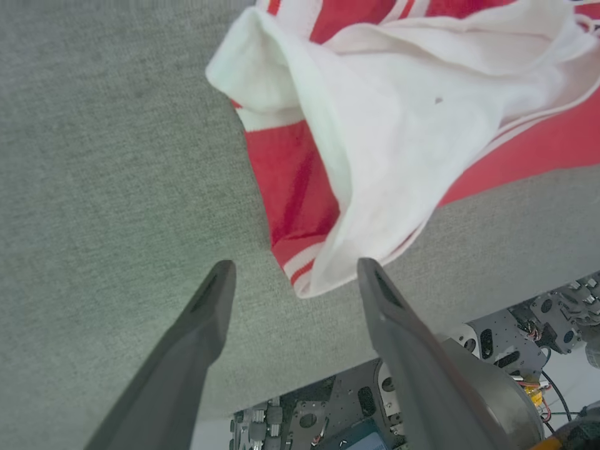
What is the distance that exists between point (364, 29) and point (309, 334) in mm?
154

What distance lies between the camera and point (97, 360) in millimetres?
153

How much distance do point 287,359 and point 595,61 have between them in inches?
8.94

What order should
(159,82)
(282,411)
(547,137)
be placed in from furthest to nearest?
(282,411) > (547,137) > (159,82)

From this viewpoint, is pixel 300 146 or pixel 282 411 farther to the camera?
pixel 282 411

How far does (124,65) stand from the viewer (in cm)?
10.8

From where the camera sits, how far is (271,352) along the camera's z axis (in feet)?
0.583

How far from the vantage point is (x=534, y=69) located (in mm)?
133

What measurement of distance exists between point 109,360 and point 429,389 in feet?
0.520

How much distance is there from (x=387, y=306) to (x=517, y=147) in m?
0.134

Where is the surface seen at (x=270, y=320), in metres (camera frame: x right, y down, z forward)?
(-0.016, 0.053, 0.169)

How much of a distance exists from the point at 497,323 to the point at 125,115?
1.969 ft

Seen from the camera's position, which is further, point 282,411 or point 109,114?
point 282,411

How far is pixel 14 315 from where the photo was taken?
13.6cm

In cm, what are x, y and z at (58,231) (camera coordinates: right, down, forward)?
(-10.2, 0.3, 12.8)

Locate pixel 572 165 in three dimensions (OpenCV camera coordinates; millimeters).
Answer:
(160, -34, 172)

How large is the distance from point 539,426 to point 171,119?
499 mm

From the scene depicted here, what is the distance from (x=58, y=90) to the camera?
107 mm

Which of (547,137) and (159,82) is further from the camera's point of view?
(547,137)

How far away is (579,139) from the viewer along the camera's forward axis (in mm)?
163

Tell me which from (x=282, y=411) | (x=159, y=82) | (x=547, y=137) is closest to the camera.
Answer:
(x=159, y=82)

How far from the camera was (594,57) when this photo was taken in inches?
5.56

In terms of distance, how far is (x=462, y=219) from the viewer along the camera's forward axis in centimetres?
17.0
